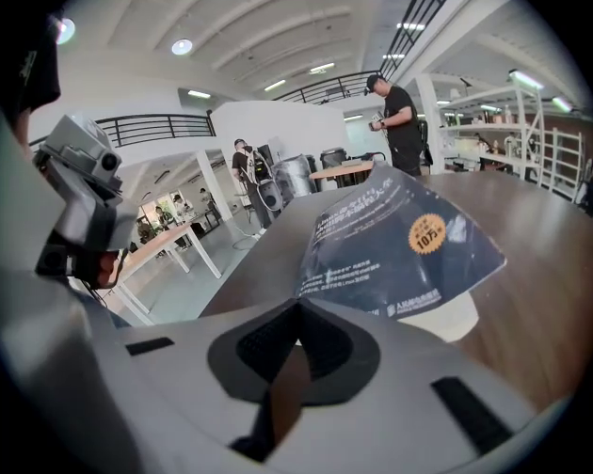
Between pixel [279, 165] and pixel [257, 120], the one that comes first in depth is pixel [279, 165].
Between pixel [208, 133] and pixel [219, 235], the one that comes first in depth is pixel [219, 235].
Between pixel [190, 252] and pixel [215, 198], the one that comes first in depth is pixel [190, 252].
The distance of pixel [219, 235] from pixel [215, 198] is about 166cm.
The z-distance from the camera to pixel [398, 131] is 101cm.
The Euclidean distance from pixel [257, 120] to pixel [398, 131] measures 381cm.
